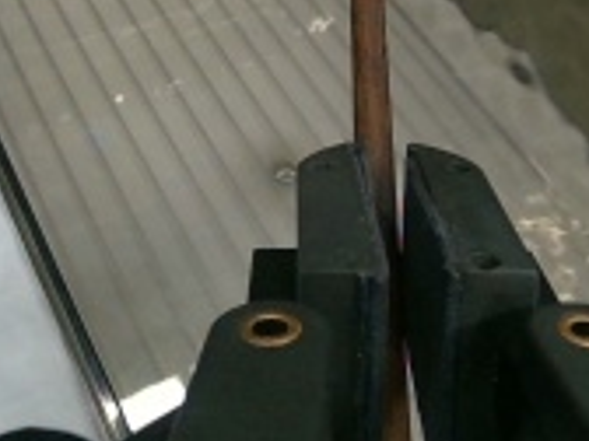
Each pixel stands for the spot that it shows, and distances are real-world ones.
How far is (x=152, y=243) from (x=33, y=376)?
0.149ft

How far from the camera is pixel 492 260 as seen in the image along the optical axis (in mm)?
80

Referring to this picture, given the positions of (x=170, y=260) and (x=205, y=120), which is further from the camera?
(x=205, y=120)

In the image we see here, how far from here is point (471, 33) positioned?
0.245 meters

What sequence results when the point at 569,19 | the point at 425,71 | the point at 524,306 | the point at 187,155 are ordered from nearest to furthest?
1. the point at 524,306
2. the point at 569,19
3. the point at 187,155
4. the point at 425,71

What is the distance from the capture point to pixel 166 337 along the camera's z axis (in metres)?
0.199

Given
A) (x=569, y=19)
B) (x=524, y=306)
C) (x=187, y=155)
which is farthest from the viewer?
(x=187, y=155)

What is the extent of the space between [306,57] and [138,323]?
0.108 metres

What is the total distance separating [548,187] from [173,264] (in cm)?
11.8

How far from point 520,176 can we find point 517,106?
22mm

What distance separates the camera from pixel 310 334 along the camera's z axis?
7.2cm

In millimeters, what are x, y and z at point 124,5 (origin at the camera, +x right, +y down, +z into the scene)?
(-58, -74, 259)

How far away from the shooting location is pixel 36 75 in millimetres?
239

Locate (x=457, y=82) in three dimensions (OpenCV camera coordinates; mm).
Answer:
(56, -48, 257)

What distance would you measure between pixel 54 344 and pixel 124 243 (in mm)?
32

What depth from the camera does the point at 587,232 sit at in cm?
23.0

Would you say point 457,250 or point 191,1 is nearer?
point 457,250

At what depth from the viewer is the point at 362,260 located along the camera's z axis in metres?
0.080

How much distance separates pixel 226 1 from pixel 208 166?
7.1 centimetres

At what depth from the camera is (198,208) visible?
221 mm

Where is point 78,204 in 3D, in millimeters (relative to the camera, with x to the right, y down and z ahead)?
(-61, -5, 217)

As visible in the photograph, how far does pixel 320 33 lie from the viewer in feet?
0.859

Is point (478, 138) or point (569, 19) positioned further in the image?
point (478, 138)
